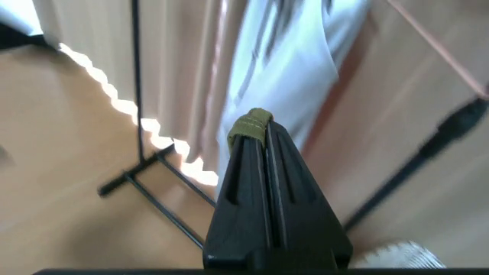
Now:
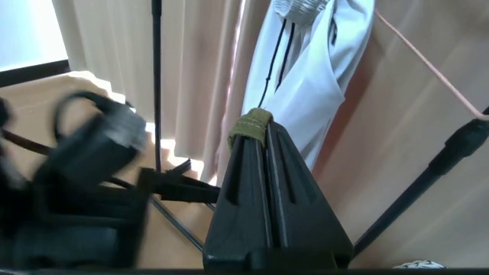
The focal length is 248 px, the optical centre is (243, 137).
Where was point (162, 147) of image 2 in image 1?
[144, 130]
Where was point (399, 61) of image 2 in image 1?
[394, 38]
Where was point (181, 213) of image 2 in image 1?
[165, 196]
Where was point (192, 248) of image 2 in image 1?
[174, 229]
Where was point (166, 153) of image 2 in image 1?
[150, 134]
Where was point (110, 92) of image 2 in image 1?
[89, 68]
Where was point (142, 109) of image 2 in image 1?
[122, 88]
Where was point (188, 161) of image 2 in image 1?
[172, 145]
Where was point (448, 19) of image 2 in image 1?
out of view
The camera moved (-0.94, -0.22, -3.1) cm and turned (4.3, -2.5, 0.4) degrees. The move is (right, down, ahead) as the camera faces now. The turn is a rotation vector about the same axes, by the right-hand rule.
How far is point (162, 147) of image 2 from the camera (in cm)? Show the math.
In image 1: (144, 130)
Lens distortion: small
Corrected for the turn = (144, 130) rotated by (-4.3, 2.5, -0.4) degrees = (156, 149)
Disparity in x = 156 - 162 = -6 px, too small to triangulate
Depth by eye ≈ 118.3 cm
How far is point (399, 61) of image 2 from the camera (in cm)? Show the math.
In image 1: (394, 38)
Lens distortion: small
Corrected for the turn = (394, 38) rotated by (-4.3, 2.5, -0.4) degrees = (404, 56)
Disparity in x = 404 - 399 = 5 px, too small to triangulate
Depth by eye ≈ 50.4 cm
